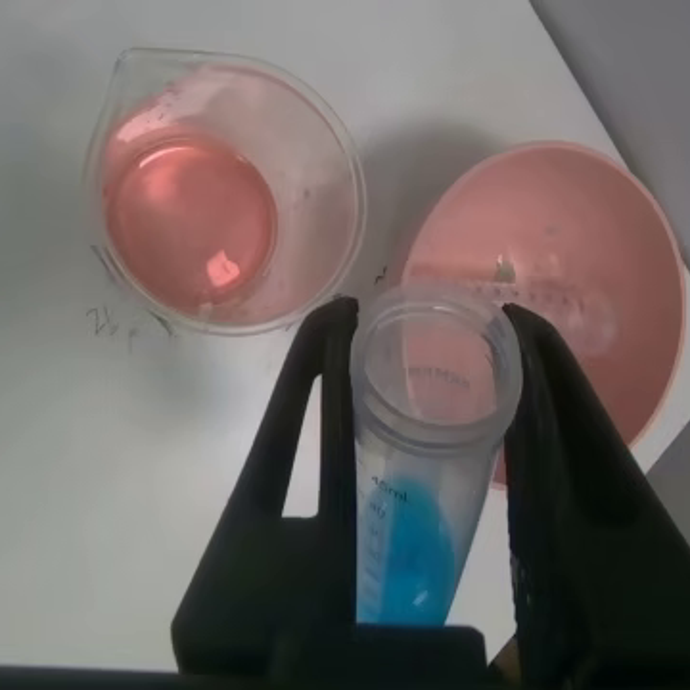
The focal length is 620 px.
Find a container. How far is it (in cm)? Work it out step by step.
Location: (221, 169)
Endpoints: (85, 178), (364, 209)
Size in pixels = sqrt((364 - 85)**2 + (209 - 178)**2) = 281 px
True size ~ 12.2 cm
Depth = focal length * true size / size in pixels = 620 * 12.2 / 281 = 26.9 cm
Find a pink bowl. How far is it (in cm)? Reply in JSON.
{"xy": [545, 230], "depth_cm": 31.2}
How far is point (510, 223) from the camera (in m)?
0.31
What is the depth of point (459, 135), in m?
0.32
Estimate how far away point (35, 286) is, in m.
0.25
